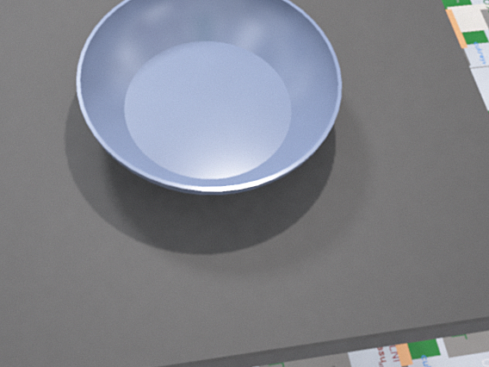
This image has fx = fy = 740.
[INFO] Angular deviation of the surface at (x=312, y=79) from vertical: 41°
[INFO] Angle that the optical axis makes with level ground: 61°
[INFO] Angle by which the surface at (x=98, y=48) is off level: 64°
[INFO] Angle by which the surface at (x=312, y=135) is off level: 54°
